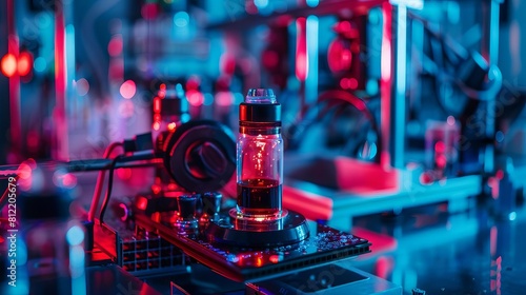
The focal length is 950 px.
width of the glass vial near (260,155) in scene:
0.9 inches
longest side of the glass vial near (260,155):
2.6 inches
longest side of the cylindrical metal base:
2.0 inches
